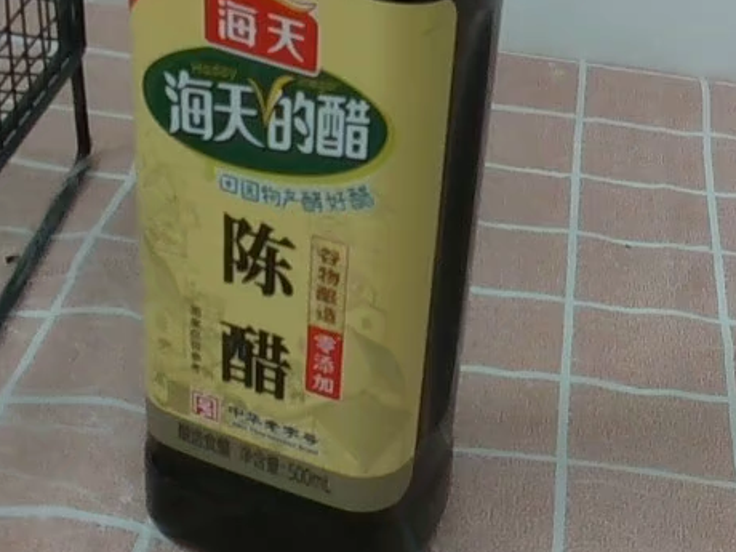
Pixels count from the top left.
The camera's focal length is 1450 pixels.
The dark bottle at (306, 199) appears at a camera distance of 270 mm.
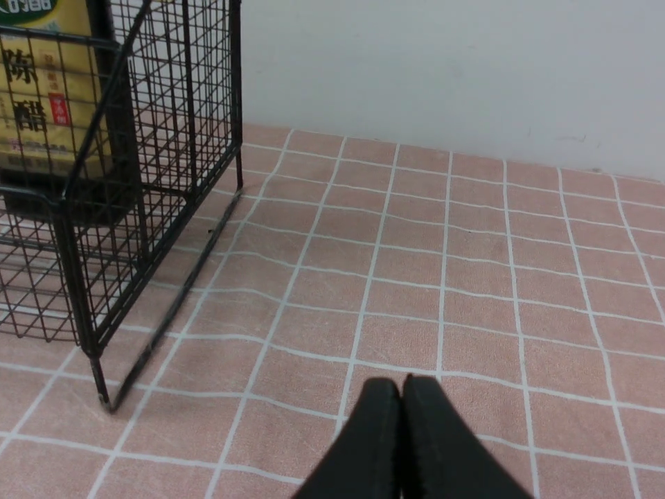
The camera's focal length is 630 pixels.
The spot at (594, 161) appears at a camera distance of 578 mm.
